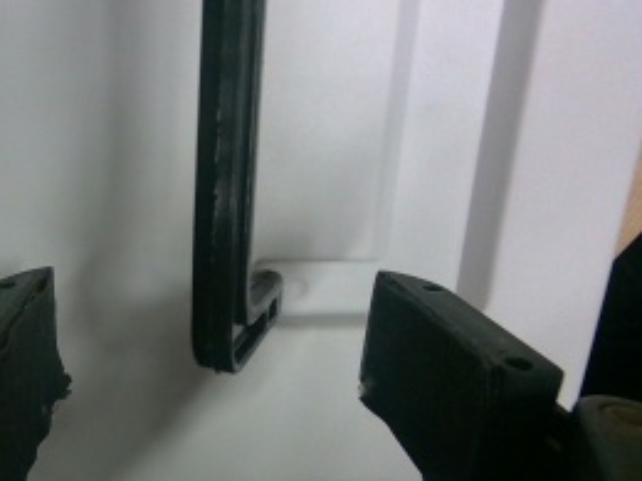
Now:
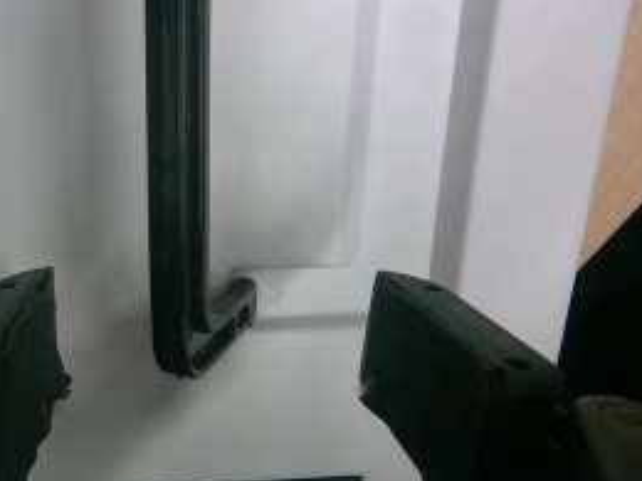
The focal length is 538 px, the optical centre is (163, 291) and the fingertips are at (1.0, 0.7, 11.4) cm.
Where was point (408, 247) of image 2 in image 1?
[440, 242]
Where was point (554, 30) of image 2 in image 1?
[600, 19]
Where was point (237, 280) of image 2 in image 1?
[263, 272]
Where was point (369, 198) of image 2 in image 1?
[401, 190]
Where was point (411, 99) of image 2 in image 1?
[450, 86]
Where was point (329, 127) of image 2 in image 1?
[367, 110]
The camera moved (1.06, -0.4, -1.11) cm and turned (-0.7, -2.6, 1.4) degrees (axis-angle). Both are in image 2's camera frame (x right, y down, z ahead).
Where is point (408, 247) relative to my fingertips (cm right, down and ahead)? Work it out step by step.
In image 1: (440, 242)
Lens distortion: small
With the camera's turn undone = (440, 242) rotated by (0.7, 2.6, -1.4) degrees = (471, 227)
Shift in x = 471 - 408 = 63 px
Pixels from centre = 471 - 163 = 308 px
Depth = (focal length * move right - pixels from centre * move ahead) / shift = (538 * 1.06 - 308 * (-1.11)) / 63 = (570.28 - (-341.88)) / 63 = 912.16 / 63 = 14.5 cm
Right of the camera = (x - centre x) * depth / focal length = (408 - 163) * 14.5 / 538 = 6.6 cm
Down from the camera = (y - centre y) * depth / focal length = (247 - 291) * 14.5 / 538 = -1.2 cm
Offset = (right, down, depth) - fingertips = (6.6, -1.2, 14.5) - (1.0, 0.7, 11.4) = (5.6, -1.9, 3.1) cm
Would closing now pinch that exact spot? no
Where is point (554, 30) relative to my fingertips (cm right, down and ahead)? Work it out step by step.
In image 1: (600, 19)
Lens distortion: small
With the camera's turn undone = (600, 19) rotated by (0.7, 2.6, -1.4) degrees = (638, -12)
Shift in x = 638 - 554 = 84 px
Pixels from centre = 638 - 163 = 475 px
Depth = (focal length * move right - pixels from centre * move ahead) / shift = (538 * 1.06 - 475 * (-1.11)) / 84 = (570.28 - (-527.25)) / 84 = 1097.53 / 84 = 13.1 cm
Right of the camera = (x - centre x) * depth / focal length = (554 - 163) * 13.1 / 538 = 9.5 cm
Down from the camera = (y - centre y) * depth / focal length = (30 - 291) * 13.1 / 538 = -6.4 cm
Offset = (right, down, depth) - fingertips = (9.5, -6.4, 13.1) - (1.0, 0.7, 11.4) = (8.5, -7.1, 1.7) cm
Would closing now pinch that exact spot? no
